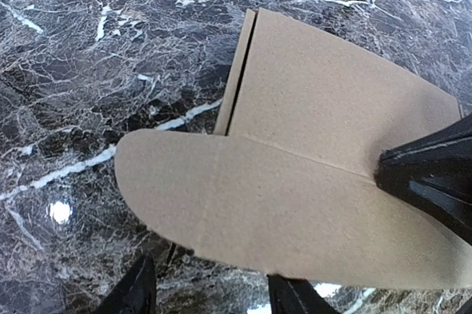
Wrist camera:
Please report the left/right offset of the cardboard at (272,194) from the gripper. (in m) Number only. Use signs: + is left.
-0.020
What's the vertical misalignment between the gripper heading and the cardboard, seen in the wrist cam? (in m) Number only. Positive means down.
-0.024
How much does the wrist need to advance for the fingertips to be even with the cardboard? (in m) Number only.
0.015
